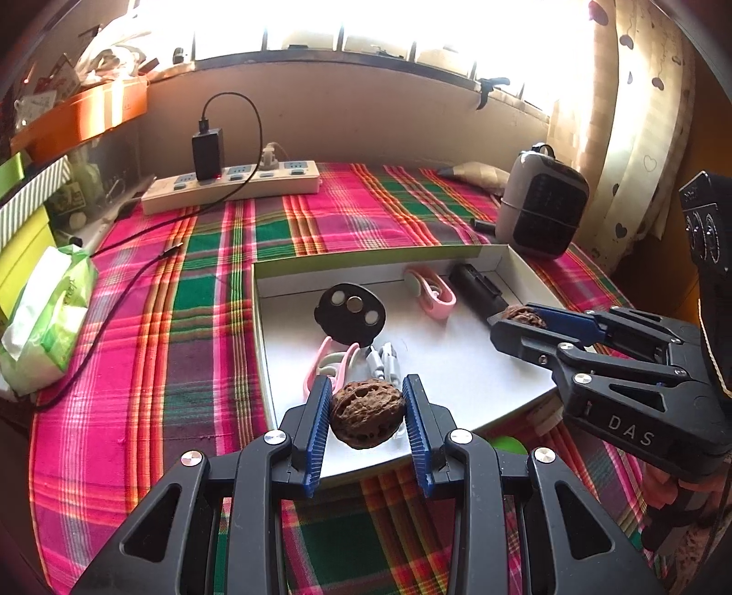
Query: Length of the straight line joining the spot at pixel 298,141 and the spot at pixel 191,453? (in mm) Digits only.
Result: 534
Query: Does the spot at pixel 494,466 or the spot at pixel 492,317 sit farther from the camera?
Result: spot at pixel 492,317
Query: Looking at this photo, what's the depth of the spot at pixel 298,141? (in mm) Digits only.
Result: 451
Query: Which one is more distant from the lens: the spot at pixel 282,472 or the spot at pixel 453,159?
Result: spot at pixel 453,159
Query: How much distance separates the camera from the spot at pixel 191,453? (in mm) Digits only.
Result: 64
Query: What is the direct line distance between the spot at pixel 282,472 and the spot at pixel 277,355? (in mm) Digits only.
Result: 114
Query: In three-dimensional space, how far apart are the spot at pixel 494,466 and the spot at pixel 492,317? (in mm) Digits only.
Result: 168
